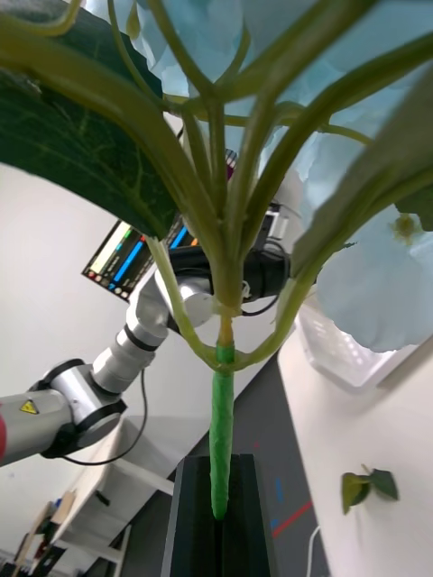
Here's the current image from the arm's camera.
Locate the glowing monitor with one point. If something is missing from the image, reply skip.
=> 134,257
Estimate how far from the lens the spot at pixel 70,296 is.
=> Approximately 236 cm.
